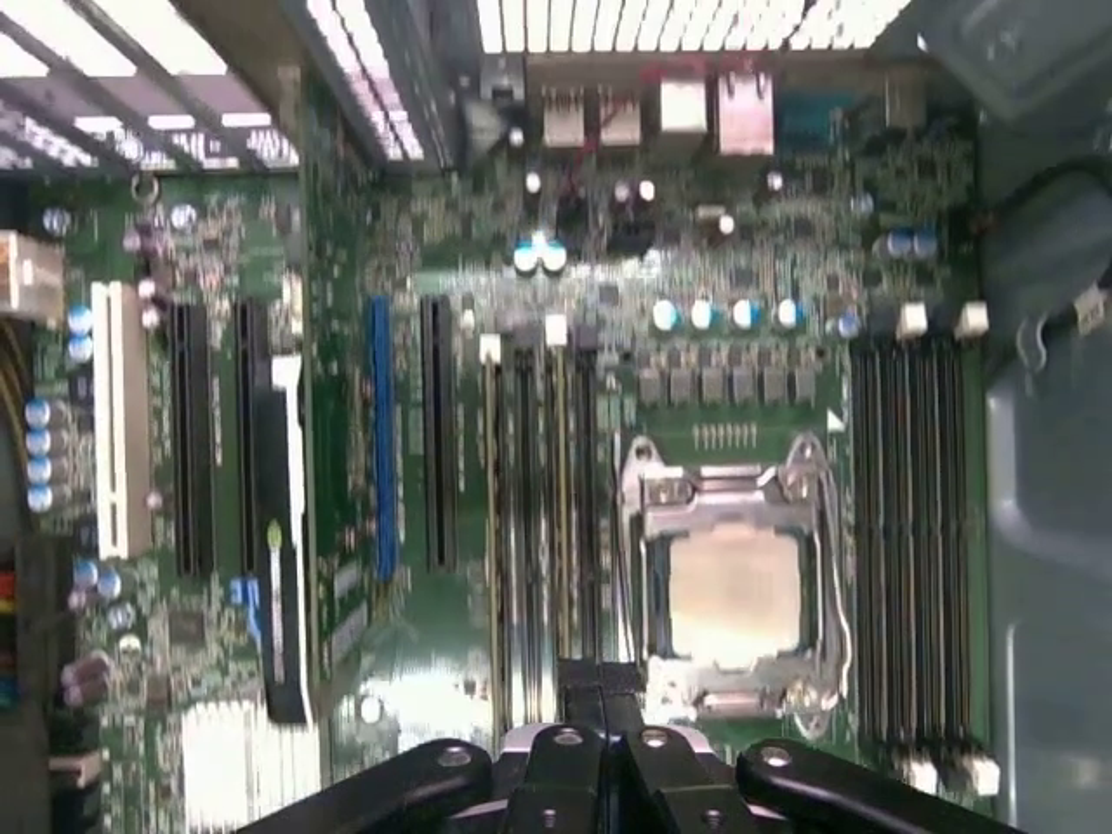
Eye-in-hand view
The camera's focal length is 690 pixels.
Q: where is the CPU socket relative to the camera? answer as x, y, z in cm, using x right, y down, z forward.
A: (6.0, 6.2, 22.5)
